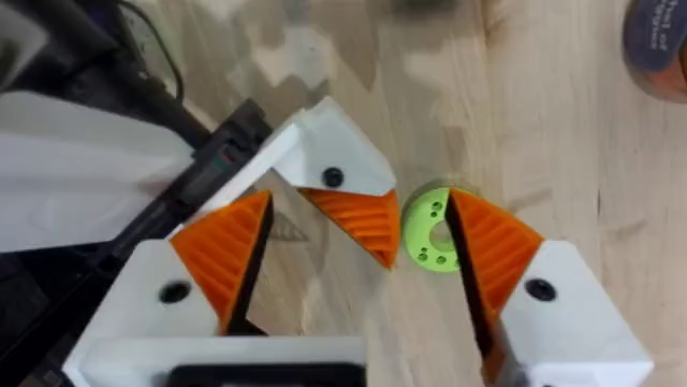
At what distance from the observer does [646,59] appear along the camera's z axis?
30.2 centimetres

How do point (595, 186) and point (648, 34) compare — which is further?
point (595, 186)

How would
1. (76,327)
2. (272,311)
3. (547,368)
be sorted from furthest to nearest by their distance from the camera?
(76,327)
(272,311)
(547,368)

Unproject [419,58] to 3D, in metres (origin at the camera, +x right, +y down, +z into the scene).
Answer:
(0.061, -0.112, 0.339)

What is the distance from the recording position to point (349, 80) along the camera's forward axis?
34.7 centimetres

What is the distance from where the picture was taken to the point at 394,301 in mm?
436

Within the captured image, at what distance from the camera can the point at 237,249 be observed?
5.54 inches

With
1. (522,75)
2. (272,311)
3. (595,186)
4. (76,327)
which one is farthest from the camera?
(76,327)

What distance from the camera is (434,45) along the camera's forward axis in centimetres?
33.5

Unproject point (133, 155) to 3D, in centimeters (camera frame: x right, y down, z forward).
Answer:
(-7.9, -1.2, 14.4)

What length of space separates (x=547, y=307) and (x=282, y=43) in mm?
297

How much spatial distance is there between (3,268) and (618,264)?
193.0 cm

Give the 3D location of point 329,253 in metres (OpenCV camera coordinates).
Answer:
(-0.020, 0.069, 0.414)

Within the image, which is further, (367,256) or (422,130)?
(367,256)

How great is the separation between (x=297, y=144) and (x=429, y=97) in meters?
0.20

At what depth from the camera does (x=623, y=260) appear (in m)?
0.41

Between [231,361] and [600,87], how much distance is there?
14.93 inches

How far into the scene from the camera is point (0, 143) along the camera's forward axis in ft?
0.34

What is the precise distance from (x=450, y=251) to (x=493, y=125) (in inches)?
5.07

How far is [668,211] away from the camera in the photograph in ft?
1.28

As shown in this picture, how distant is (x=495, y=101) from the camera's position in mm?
352

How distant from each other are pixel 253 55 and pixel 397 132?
0.475 ft

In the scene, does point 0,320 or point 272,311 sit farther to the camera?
point 0,320
